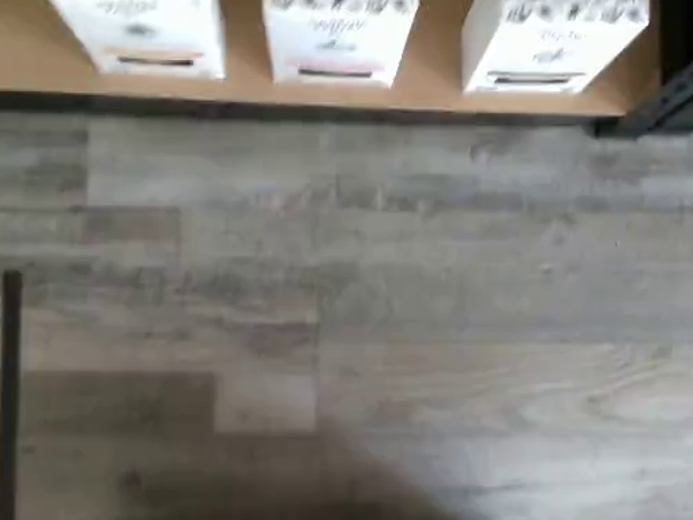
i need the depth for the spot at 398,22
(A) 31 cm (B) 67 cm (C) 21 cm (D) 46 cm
B
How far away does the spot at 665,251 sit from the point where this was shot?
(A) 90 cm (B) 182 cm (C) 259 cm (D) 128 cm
A
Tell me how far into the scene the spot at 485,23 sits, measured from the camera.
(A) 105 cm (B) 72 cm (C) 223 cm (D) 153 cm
B
